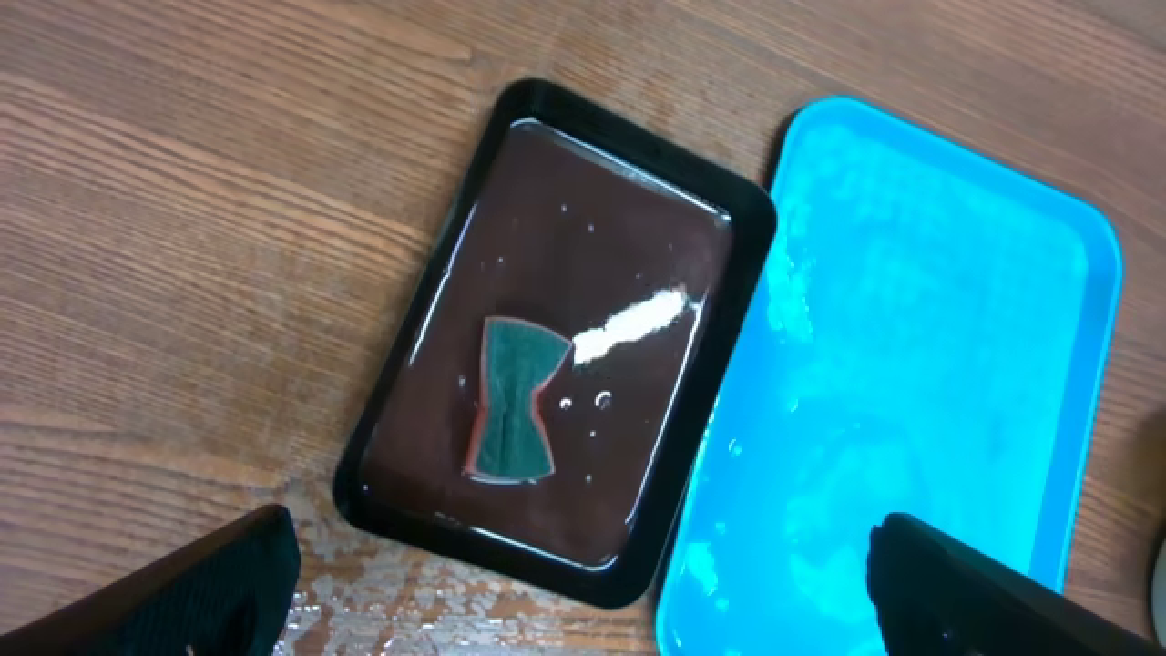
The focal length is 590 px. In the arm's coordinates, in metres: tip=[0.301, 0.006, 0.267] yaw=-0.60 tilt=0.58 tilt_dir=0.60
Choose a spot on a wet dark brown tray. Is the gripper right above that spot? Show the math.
Wet dark brown tray: pixel (609, 235)
Where the gripper would land: (478, 418)
Error right in the image ≈ 0.082 m
Error up in the image ≈ 0.116 m
Image right, in the arm's axes = (cos(yaw), sin(yaw)) = (cos(-0.60), sin(-0.60)) = (0.825, -0.565)
Image up, in the arm's axes = (-sin(yaw), cos(yaw)) = (0.565, 0.825)
Move = error right × image right + error up × image up = 0.082 × (0.825, -0.565) + 0.116 × (0.565, 0.825) = (0.133, 0.049) m
Target = tip + move = (0.301, 0.006) + (0.133, 0.049) = (0.434, 0.055) m
Length of the move = √(0.133² + 0.049²) = 0.142 m
Lined up (within 0.02 m)? 0.142 ≥ 0.02, so no
